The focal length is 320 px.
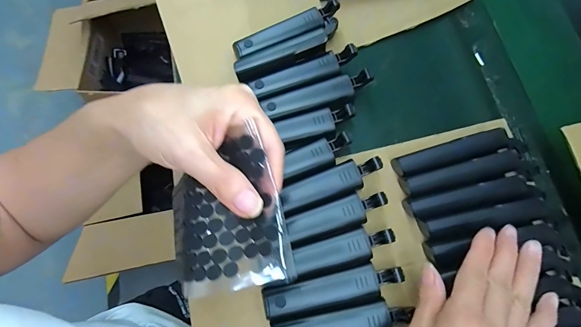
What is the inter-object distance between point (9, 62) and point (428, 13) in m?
1.595

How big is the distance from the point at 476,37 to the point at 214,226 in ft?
1.272

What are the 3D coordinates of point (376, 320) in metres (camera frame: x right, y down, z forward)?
(0.082, 0.148, 0.300)

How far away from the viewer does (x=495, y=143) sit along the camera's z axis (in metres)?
0.321

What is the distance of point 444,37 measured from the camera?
39.0 centimetres

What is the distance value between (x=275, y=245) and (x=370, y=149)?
0.198 metres

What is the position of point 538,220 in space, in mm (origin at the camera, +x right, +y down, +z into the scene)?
(241, 55, 304)

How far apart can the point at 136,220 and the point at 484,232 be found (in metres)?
0.694

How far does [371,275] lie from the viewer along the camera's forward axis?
310 mm

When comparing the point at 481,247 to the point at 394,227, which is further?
the point at 394,227

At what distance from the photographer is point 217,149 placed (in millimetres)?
216

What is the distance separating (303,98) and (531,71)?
277mm

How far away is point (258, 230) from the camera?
209 mm

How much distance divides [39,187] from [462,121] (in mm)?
419

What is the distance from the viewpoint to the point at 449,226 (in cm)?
31.2

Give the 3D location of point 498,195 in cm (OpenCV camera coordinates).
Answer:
(20.5, 3.1, 30.8)

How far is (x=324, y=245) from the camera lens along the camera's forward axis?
0.321 meters

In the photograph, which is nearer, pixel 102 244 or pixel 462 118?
pixel 462 118

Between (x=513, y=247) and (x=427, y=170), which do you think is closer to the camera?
(x=513, y=247)

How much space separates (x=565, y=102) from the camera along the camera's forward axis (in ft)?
1.172

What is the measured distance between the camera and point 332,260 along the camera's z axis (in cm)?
31.8

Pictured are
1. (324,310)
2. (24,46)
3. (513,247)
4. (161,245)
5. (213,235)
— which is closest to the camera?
(213,235)

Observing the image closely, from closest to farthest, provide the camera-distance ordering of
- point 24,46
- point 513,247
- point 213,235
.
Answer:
1. point 213,235
2. point 513,247
3. point 24,46
